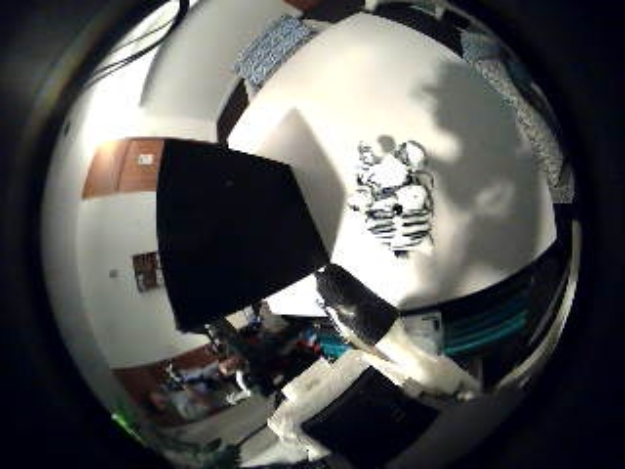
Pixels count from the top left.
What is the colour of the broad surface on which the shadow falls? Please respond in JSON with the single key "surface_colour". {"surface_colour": "white"}
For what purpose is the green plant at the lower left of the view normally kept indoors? Decoration.
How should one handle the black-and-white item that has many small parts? It should be held gently and steadily, as its small parts may be delicate.
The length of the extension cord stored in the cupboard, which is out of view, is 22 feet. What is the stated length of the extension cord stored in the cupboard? The extension cord is stated to be 22 feet long.
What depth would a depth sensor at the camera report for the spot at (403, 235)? Maybe 16.2 cm.
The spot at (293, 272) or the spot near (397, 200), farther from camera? the spot at (293, 272)
